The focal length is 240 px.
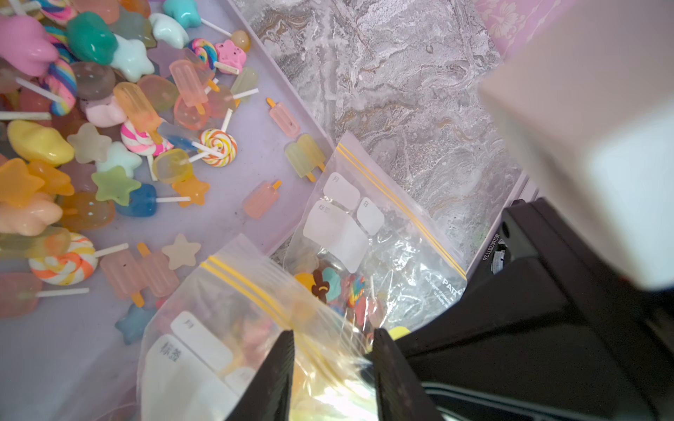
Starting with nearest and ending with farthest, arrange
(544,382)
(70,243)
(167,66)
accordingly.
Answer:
(544,382) → (70,243) → (167,66)

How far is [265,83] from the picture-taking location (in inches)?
7.87

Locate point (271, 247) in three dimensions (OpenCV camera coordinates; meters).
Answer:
(-0.050, 0.030, 0.188)

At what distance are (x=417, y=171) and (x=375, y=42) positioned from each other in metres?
0.143

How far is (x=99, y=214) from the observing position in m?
0.138

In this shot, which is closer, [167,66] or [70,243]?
[70,243]

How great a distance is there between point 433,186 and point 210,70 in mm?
242

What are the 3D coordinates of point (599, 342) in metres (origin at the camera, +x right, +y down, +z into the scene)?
(0.070, 0.033, 0.062)

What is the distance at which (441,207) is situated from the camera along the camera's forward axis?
0.918ft

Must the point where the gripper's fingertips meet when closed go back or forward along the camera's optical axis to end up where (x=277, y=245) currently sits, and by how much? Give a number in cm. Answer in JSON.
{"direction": "forward", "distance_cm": 8.8}

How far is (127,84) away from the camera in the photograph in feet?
0.464

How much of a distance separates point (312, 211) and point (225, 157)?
0.075 m

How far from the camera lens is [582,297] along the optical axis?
7.0cm

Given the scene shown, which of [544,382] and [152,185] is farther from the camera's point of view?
[152,185]

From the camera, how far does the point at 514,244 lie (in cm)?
10.3

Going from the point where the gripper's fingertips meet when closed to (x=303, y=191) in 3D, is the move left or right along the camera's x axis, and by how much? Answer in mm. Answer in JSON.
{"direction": "left", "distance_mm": 27}

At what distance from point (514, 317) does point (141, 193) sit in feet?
0.650

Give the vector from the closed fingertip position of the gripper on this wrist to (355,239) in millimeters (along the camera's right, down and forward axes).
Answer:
(15, -28, 80)

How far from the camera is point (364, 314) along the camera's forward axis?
210 mm

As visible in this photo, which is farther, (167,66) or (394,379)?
(167,66)

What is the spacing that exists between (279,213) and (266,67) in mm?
115

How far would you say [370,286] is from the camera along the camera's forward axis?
218 millimetres

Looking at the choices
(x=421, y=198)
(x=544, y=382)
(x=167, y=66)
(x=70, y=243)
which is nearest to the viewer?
(x=544, y=382)

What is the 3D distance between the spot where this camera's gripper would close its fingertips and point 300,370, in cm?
2.3

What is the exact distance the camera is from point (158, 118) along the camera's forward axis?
152 mm

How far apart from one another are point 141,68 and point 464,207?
332mm

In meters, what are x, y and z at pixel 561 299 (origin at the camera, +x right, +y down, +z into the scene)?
(0.069, 0.026, 0.072)
